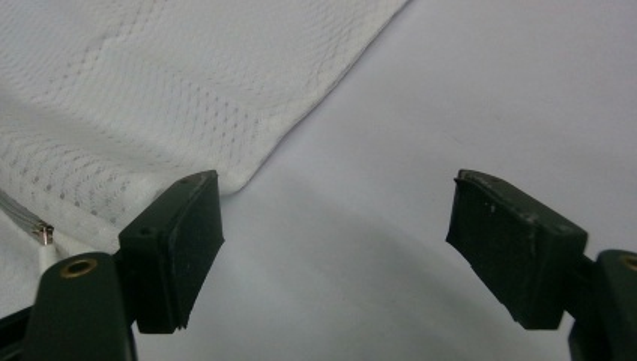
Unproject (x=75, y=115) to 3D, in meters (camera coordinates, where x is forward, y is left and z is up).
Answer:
(0.176, 0.132, 0.036)

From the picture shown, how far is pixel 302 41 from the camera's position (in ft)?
0.618

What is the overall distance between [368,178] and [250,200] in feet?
0.170

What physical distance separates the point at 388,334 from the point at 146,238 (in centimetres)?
8.4

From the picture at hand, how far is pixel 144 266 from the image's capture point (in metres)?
0.066

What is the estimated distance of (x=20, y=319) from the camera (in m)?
0.059

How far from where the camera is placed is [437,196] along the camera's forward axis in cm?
13.3

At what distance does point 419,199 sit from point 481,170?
0.030m

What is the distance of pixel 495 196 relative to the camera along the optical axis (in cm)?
8.0

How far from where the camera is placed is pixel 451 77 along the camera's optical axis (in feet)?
0.535

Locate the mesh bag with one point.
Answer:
(172,83)

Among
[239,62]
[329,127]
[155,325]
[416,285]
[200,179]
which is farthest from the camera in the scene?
[239,62]

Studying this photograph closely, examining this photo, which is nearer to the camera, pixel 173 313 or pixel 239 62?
pixel 173 313

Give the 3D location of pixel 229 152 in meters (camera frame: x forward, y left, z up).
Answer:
(0.154, 0.042, 0.014)

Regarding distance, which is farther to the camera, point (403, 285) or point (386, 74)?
point (386, 74)

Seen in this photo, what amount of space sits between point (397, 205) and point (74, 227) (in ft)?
0.431

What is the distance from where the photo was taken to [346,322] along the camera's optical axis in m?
0.113

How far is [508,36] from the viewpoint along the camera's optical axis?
0.172 metres
